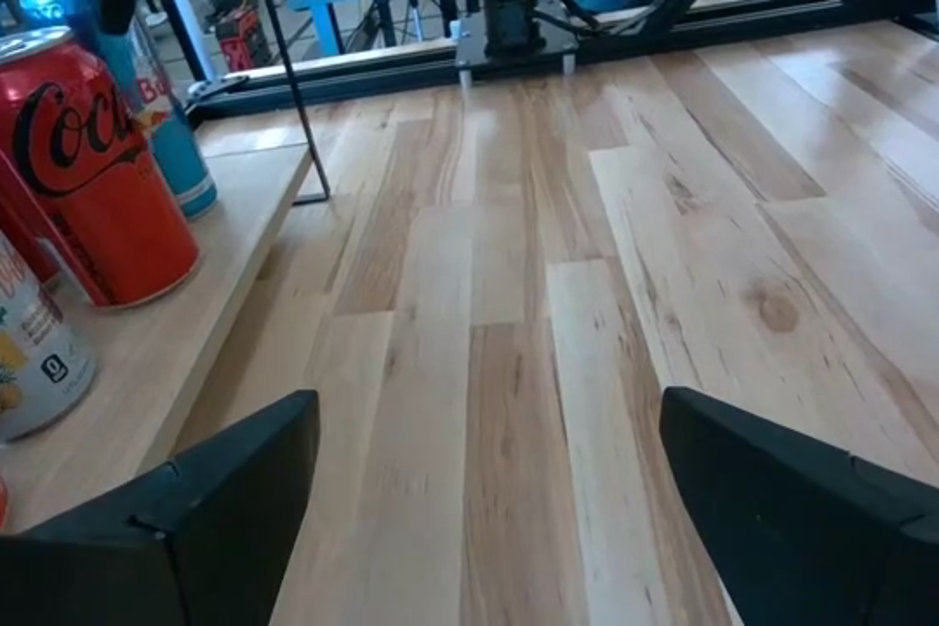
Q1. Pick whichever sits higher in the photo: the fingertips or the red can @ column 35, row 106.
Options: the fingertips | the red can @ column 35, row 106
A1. the red can @ column 35, row 106

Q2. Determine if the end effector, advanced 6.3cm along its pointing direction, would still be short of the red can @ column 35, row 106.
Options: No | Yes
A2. Yes

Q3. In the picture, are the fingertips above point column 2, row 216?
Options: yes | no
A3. no

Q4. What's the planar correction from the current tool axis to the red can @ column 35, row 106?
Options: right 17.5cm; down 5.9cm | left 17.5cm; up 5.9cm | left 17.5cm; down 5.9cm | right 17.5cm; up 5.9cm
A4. left 17.5cm; up 5.9cm

